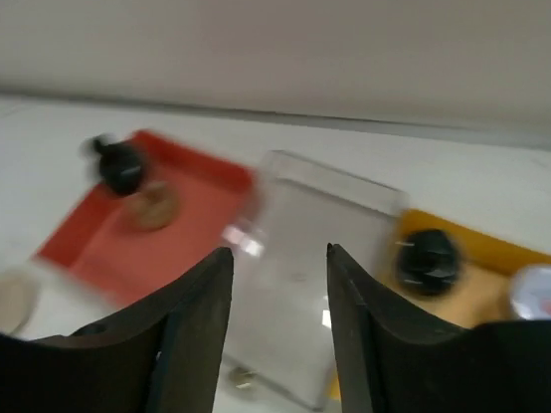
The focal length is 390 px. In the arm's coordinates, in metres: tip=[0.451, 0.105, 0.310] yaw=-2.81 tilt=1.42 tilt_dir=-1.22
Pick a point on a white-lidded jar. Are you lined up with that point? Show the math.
White-lidded jar: at (546, 292)
Going straight down, the gripper lands at: (324, 369)
Error right in the picture ≈ 0.181 m
Error up in the picture ≈ 0.036 m
Picture right, in the arm's axes = (cos(yaw), sin(yaw)) = (cos(-2.81), sin(-2.81)) = (-0.946, -0.326)
Picture up, in the arm's axes = (-sin(yaw), cos(yaw)) = (0.326, -0.946)
Move = error right · picture right + error up · picture up = 0.181 · (-0.946, -0.326) + 0.036 · (0.326, -0.946) = (-0.159, -0.093) m
New position = tip + move = (0.451, 0.105) + (-0.159, -0.093) = (0.292, 0.012) m
Distance to move = √((-0.159)² + (-0.093)²) = 0.184 m
Lined up (within 0.02 m)? 0.184 ≥ 0.02, so no
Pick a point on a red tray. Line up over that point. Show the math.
Red tray: at (128, 262)
Going straight down, the gripper lands at: (324, 369)
Error right in the picture ≈ -0.228 m
Error up in the picture ≈ 0.125 m
Picture right, in the arm's axes = (cos(yaw), sin(yaw)) = (cos(-2.81), sin(-2.81)) = (-0.946, -0.326)
Picture up, in the arm's axes = (-sin(yaw), cos(yaw)) = (0.326, -0.946)
Move = error right · picture right + error up · picture up = -0.228 · (-0.946, -0.326) + 0.125 · (0.326, -0.946) = (0.256, -0.044) m
New position = tip + move = (0.451, 0.105) + (0.256, -0.044) = (0.707, 0.061) m
Distance to move = √(0.256² + (-0.044)²) = 0.260 m
Lined up to begin with (within 0.02 m)? 0.260 ≥ 0.02, so no
